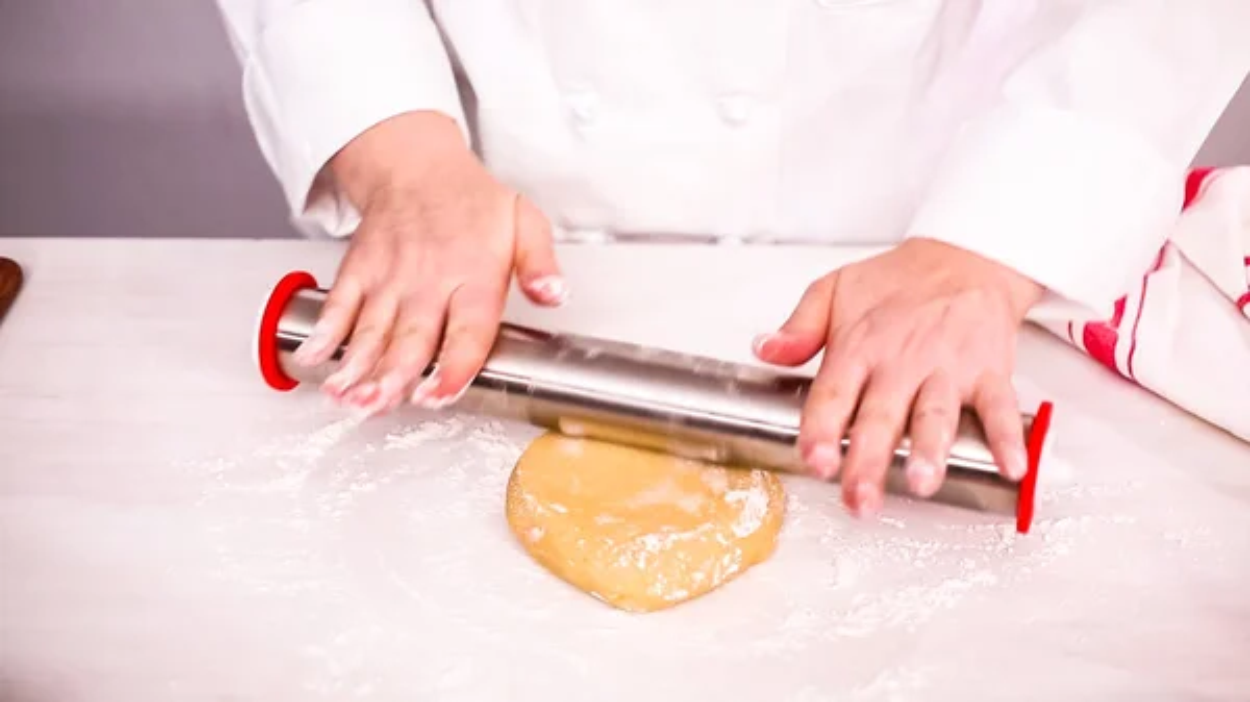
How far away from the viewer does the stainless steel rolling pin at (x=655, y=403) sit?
0.91 metres.
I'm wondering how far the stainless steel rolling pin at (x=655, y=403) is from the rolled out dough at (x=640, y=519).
0.06 metres.
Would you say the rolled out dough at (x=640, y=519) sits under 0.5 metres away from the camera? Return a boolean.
False
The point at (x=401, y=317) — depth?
0.95 metres.
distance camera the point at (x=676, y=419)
0.91 metres.
